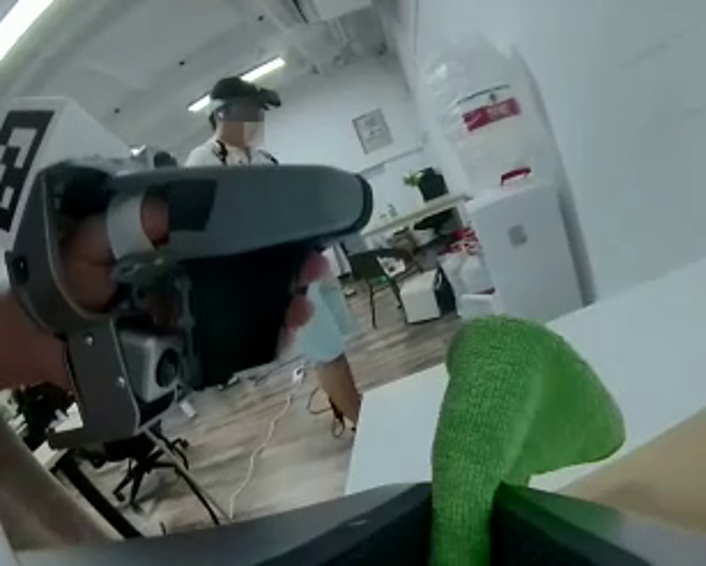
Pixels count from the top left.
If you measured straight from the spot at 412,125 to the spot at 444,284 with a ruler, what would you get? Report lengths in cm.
approx. 312.6cm
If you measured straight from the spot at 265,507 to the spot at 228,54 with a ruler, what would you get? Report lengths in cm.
approx. 489.5cm
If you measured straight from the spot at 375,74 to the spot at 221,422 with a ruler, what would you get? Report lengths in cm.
approx. 461.9cm
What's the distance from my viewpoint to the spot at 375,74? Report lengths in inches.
approx. 183.2in
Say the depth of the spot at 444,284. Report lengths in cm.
approx. 254.9cm
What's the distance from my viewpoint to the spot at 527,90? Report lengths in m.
approx. 0.951m
